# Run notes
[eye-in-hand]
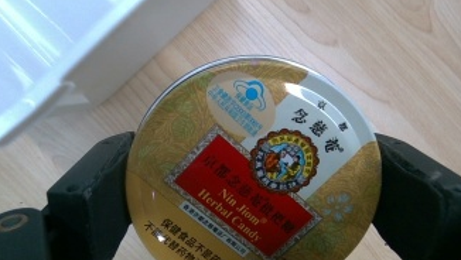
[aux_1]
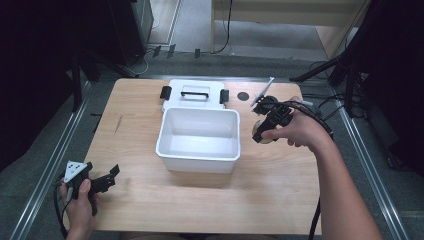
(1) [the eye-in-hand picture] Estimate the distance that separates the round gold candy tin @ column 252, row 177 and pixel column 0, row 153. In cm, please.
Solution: 24.4
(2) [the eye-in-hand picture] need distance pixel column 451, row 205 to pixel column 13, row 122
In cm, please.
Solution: 13.7
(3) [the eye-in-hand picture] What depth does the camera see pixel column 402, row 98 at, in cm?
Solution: 25.1
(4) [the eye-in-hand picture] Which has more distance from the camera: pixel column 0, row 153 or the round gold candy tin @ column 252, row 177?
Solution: pixel column 0, row 153
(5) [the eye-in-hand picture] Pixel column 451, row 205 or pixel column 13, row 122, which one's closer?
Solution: pixel column 451, row 205
